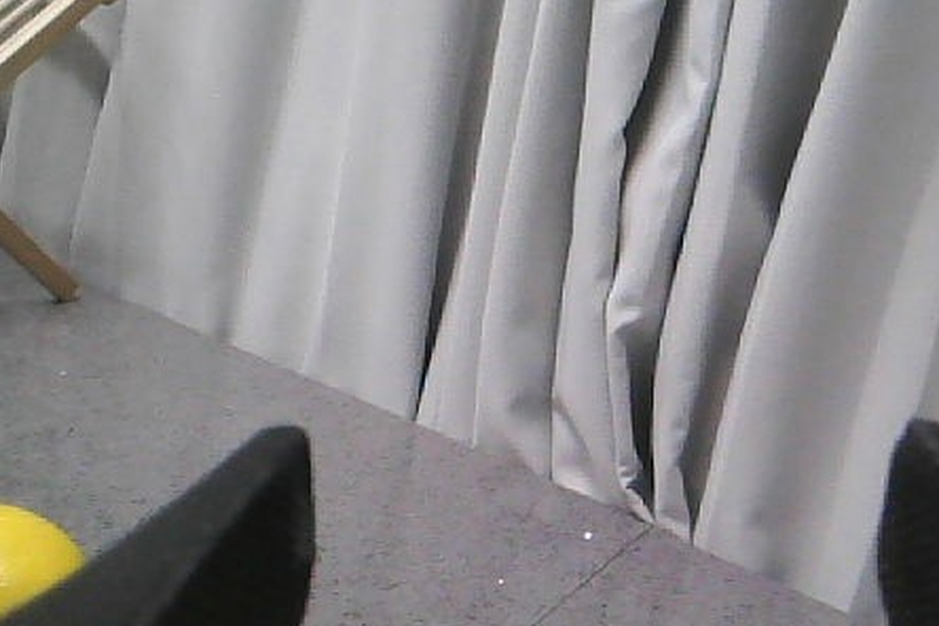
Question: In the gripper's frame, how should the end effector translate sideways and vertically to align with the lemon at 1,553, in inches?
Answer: 9.0 in to the left and 7.3 in down.

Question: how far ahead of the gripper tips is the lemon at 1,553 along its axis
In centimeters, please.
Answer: 22.7 cm.

